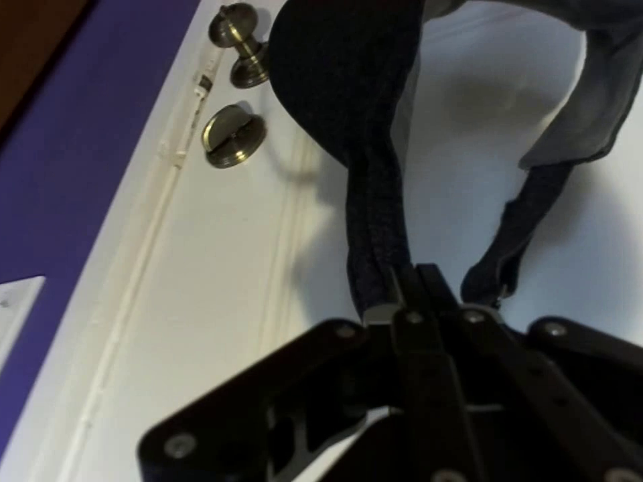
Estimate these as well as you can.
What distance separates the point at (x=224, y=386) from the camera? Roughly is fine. Somewhere near 10 centimetres.
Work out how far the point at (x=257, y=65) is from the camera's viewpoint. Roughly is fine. Somewhere near 50 centimetres.
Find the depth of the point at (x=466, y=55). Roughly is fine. 41 centimetres from the camera.
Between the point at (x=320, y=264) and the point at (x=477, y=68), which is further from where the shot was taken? My answer is the point at (x=477, y=68).
